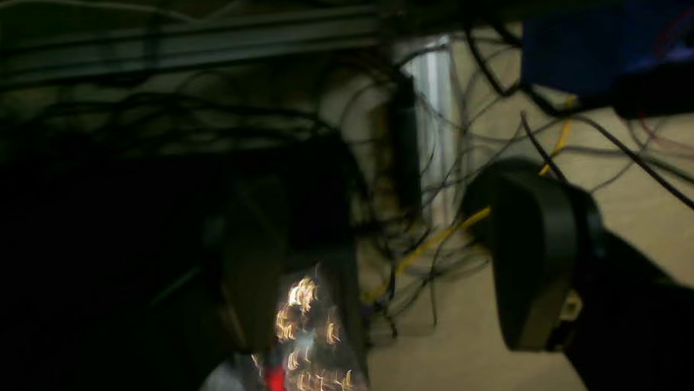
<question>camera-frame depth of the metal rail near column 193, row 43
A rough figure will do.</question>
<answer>48 centimetres</answer>
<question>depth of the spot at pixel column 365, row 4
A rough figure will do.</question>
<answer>46 centimetres</answer>
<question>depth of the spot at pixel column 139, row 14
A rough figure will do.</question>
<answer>48 centimetres</answer>
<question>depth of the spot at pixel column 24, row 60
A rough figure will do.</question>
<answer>50 centimetres</answer>
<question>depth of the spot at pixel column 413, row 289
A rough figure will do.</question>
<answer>50 centimetres</answer>
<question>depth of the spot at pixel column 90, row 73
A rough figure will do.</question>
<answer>50 centimetres</answer>
